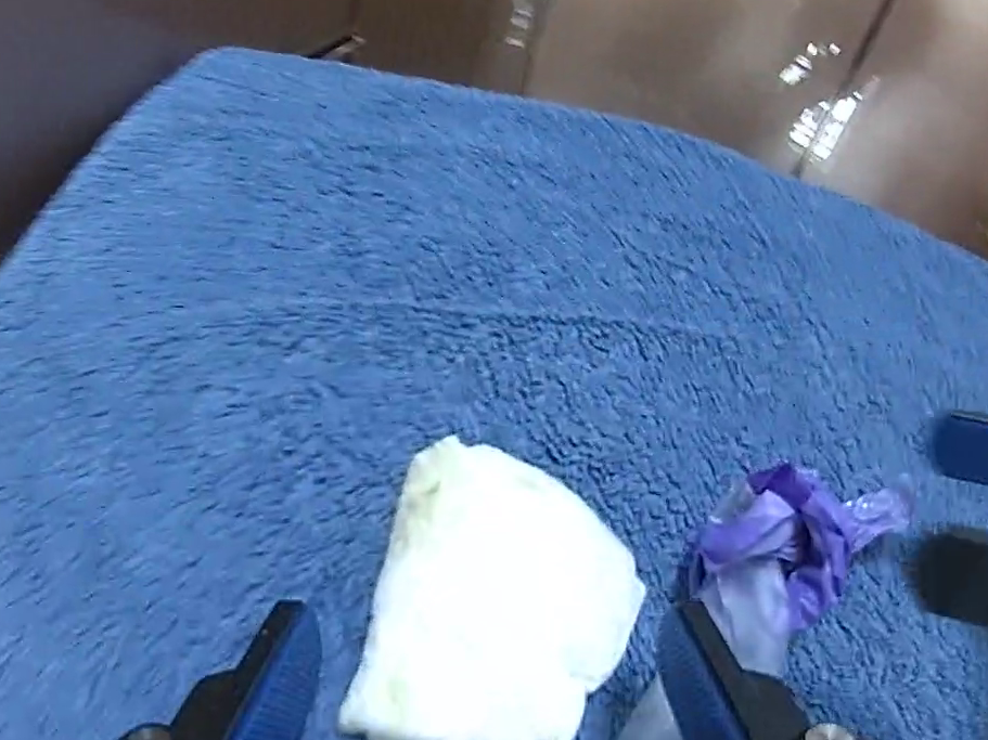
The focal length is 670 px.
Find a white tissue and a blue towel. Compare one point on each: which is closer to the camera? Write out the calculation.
White tissue: pixel (490, 639), depth ≈ 12.0 cm
Blue towel: pixel (393, 271), depth ≈ 18.7 cm
Depths: 12.0 < 18.7
Closer to the camera: white tissue
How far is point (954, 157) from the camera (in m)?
0.769
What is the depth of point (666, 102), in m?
0.906
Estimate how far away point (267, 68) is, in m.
0.245
